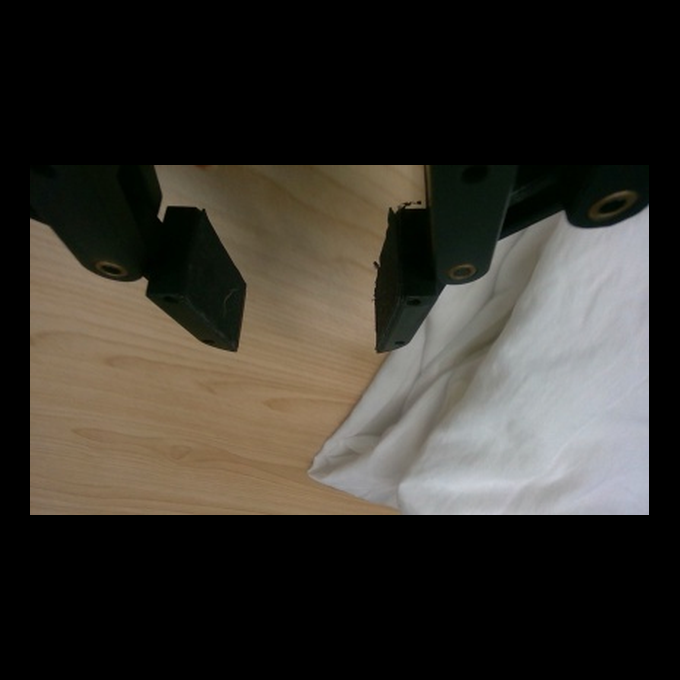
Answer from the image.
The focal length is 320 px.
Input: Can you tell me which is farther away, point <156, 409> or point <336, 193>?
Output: Point <156, 409>.
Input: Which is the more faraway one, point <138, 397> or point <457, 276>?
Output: Point <138, 397>.
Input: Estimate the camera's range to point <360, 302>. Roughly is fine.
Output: About 16 cm.
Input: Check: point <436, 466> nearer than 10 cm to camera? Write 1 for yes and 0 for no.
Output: 0
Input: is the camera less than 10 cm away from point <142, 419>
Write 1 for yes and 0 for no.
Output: 0
